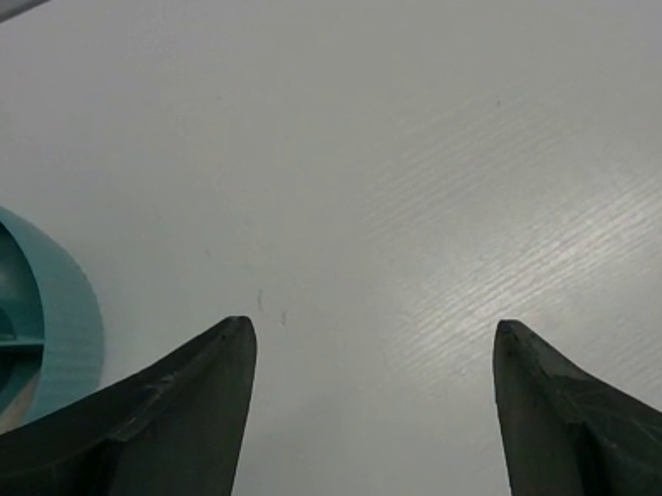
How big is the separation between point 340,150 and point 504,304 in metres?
0.13

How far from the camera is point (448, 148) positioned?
0.38 m

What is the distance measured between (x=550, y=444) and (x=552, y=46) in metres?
0.35

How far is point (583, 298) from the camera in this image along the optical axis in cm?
36.4

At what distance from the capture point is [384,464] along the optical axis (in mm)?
347

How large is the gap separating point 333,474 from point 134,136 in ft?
0.71

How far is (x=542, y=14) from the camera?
1.312 feet

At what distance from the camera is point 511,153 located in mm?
382

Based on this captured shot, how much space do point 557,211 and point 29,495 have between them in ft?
1.16

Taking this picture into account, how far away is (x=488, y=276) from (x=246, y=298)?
0.439 feet

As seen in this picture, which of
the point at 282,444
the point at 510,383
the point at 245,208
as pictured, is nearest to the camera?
the point at 510,383

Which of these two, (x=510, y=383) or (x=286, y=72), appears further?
(x=286, y=72)

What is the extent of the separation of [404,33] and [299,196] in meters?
0.12

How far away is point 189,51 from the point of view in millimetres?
396

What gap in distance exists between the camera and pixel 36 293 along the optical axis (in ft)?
1.12

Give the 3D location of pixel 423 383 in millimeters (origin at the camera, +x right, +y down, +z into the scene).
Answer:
(50, 73, 355)

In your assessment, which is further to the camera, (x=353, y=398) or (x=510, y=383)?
(x=353, y=398)

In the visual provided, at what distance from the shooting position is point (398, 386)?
1.165ft

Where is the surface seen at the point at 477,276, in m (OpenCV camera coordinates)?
(0.083, 0.016, 0.367)

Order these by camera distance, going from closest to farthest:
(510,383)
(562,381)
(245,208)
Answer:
(562,381) → (510,383) → (245,208)

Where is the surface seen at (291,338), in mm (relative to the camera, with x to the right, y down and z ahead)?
(-21, 49, 361)

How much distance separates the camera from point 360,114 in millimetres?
387
